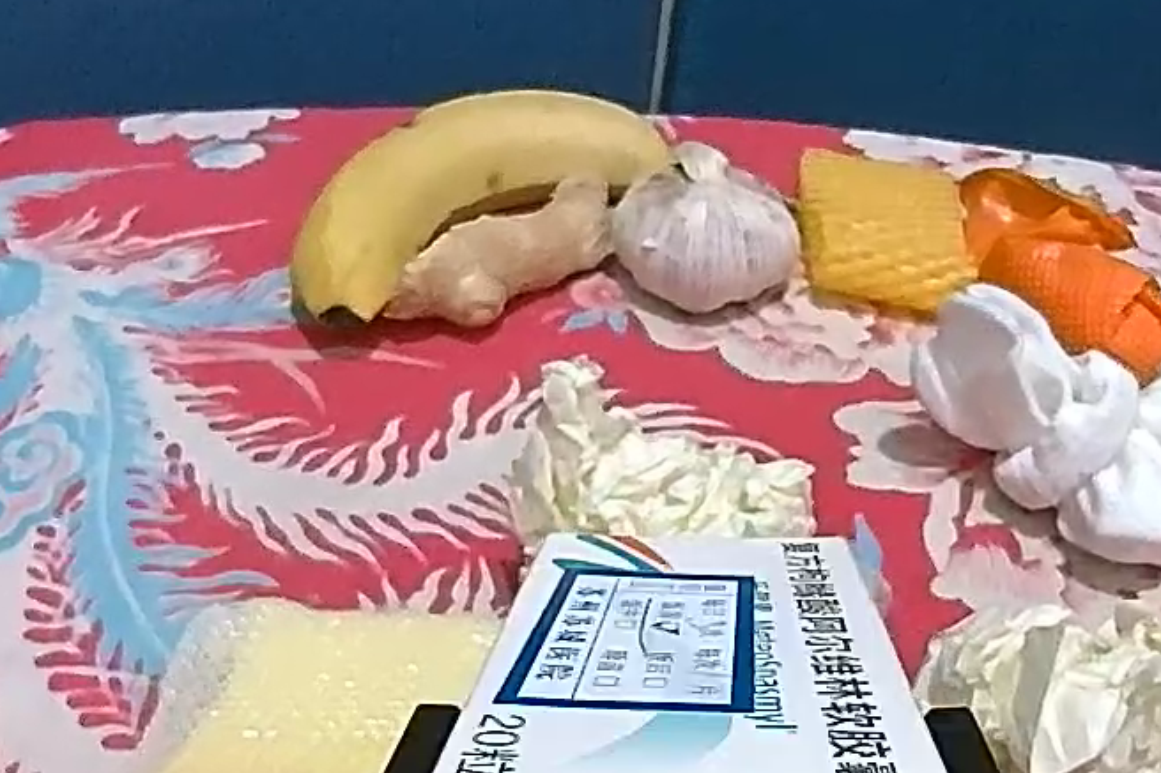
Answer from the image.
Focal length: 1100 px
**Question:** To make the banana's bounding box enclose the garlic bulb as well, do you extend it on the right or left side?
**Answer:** Right

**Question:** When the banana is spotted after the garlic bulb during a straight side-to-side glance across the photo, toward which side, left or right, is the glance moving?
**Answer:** Left

